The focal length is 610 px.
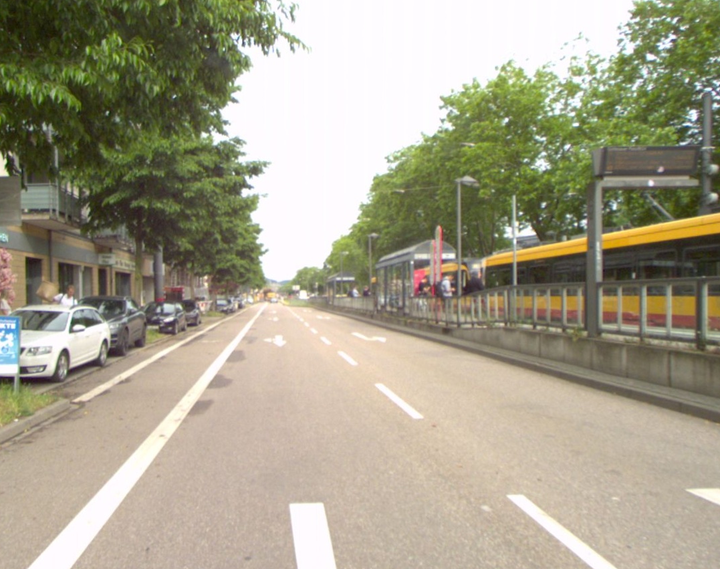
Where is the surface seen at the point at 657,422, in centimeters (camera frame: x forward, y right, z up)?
(792, 347, -169)

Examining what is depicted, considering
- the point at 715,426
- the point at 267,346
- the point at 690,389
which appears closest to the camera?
the point at 715,426

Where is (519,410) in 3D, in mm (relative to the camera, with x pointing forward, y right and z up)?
(8702, 2075, -1738)

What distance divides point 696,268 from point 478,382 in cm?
951

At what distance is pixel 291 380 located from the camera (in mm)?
11934

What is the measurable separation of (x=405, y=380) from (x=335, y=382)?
1.34 meters

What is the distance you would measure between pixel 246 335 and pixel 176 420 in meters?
16.8

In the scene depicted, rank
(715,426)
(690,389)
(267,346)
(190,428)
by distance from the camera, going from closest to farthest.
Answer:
(715,426) → (190,428) → (690,389) → (267,346)

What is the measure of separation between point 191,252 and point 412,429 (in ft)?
106

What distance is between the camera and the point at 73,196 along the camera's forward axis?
863 inches

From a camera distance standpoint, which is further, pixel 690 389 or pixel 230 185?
pixel 230 185

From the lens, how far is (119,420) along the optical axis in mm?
8207

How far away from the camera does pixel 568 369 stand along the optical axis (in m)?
11.5

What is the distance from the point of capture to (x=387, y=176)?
203ft

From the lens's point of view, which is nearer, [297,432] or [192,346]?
[297,432]

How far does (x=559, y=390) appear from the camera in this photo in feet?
33.9

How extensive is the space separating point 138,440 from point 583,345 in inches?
300

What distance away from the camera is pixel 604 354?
33.8 ft

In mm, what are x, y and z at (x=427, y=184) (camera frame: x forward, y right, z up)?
(59364, 5587, 9298)

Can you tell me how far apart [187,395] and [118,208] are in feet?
49.0

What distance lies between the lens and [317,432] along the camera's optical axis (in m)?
7.40

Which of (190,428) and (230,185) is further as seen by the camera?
(230,185)

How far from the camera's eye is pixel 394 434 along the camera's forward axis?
23.9 feet
